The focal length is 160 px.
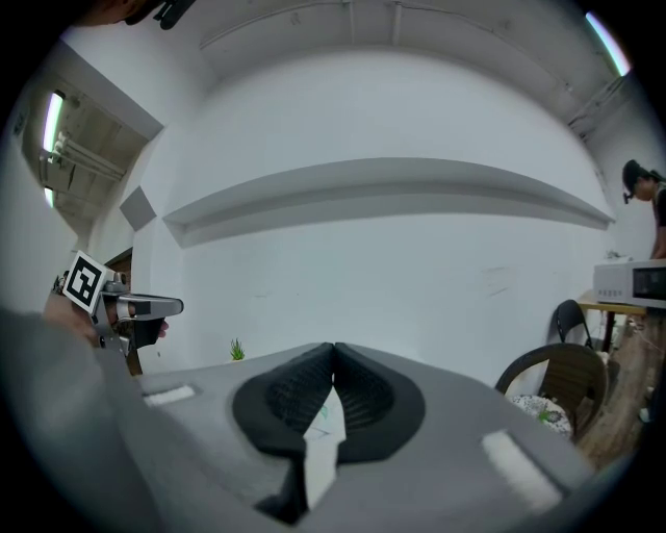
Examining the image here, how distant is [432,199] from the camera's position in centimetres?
59.6

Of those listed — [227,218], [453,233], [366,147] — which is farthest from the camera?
[227,218]

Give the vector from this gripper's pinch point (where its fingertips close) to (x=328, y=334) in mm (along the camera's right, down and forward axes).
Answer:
(-16, 218, 486)

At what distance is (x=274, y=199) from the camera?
0.68m

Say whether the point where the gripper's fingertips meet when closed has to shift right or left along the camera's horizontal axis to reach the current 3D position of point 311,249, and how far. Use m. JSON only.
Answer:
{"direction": "left", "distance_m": 0.084}

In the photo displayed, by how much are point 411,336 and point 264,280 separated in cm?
64.9

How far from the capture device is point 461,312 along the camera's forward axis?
1.766ft

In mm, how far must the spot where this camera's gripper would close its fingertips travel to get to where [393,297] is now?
533

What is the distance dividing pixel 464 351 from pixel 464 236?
1.648ft

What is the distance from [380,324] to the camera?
0.57 meters

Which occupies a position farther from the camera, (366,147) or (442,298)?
(442,298)

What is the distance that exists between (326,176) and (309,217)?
180 millimetres

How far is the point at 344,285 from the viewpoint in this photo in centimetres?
60.4

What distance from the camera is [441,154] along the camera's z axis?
0.44 m

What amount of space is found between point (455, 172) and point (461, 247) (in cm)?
32.2

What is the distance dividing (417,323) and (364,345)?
0.744 feet

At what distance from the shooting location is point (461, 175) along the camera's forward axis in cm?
52.1

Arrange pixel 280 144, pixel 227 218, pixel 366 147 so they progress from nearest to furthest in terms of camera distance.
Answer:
pixel 366 147 < pixel 280 144 < pixel 227 218

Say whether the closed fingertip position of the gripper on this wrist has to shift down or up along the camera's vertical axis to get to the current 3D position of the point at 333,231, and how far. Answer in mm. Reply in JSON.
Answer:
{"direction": "up", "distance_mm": 193}

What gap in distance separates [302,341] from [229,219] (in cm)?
69.0

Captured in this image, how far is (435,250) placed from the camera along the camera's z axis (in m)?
0.58

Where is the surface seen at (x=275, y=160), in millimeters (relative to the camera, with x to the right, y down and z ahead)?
(-224, -401, 514)

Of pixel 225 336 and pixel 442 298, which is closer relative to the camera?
pixel 442 298

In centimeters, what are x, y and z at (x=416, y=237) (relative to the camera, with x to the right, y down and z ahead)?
(33.5, -11.5, 59.0)

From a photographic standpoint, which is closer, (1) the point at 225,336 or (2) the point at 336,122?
(2) the point at 336,122

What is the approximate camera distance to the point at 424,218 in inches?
23.36

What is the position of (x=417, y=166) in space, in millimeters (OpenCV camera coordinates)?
(319, -381, 498)
